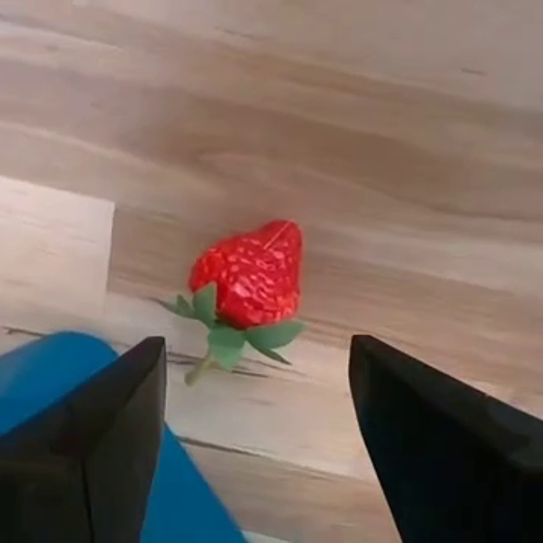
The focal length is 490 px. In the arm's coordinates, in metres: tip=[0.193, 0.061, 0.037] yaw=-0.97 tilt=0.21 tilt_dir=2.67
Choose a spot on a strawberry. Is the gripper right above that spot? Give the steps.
Strawberry: at (243, 281)
Where the gripper would land: (274, 303)
Offset right in the image ≈ -0.008 m
Offset up in the image ≈ 0.006 m
Image right, in the arm's axes = (cos(yaw), sin(yaw)) = (cos(-0.97), sin(-0.97)) = (0.565, -0.825)
Image up, in the arm's axes = (-sin(yaw), cos(yaw)) = (0.825, 0.565)
Move = offset right × image right + offset up × image up = -0.008 × (0.565, -0.825) + 0.006 × (0.825, 0.565) = (0.000, 0.010) m
New position = tip + move = (0.193, 0.061) + (0.000, 0.010) = (0.193, 0.071) m
Distance to move = √(0.000² + 0.010²) = 0.010 m
Lined up (within 0.02 m)? 0.010 < 0.02, so yes
